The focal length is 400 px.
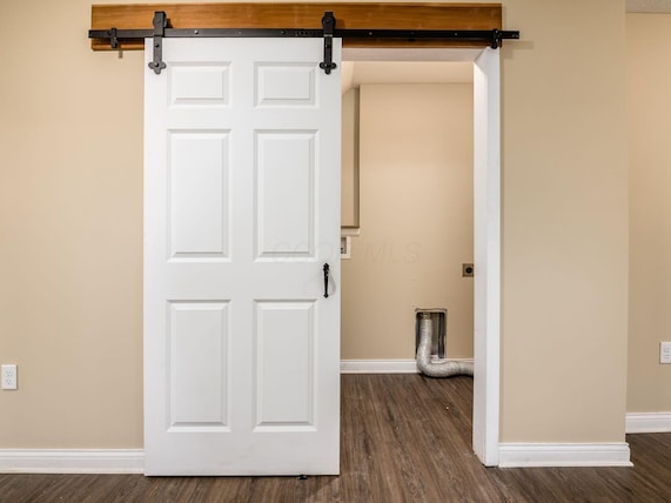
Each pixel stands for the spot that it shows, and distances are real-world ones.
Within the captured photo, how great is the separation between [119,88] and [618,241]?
8.48 ft

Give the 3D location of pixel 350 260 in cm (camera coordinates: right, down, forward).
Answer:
(14, 8, 362)

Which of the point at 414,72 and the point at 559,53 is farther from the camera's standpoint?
the point at 414,72

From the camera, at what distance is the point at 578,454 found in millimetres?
1988

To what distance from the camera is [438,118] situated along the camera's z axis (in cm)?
363

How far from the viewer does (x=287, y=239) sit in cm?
195

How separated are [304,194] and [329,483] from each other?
4.45 feet

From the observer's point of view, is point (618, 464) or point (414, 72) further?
point (414, 72)

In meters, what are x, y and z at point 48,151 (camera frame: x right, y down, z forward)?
(-1.40, -0.49, 2.01)

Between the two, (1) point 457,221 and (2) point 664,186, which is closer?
(2) point 664,186

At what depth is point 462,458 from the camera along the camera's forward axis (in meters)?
2.08

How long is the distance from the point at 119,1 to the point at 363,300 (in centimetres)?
264

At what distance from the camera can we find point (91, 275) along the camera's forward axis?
2.01 meters

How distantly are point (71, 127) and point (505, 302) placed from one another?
230 centimetres

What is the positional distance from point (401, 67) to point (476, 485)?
9.65 feet

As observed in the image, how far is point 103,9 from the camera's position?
198cm

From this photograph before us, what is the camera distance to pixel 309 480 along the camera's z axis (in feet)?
6.28

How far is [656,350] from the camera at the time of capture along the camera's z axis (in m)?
2.38

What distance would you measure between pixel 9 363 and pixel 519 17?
3033 mm

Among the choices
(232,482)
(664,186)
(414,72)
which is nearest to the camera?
(232,482)

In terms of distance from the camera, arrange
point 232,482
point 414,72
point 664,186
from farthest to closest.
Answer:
1. point 414,72
2. point 664,186
3. point 232,482

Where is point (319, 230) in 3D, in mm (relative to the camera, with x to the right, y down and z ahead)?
(-78, -99, 1947)

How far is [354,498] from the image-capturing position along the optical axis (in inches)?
69.3
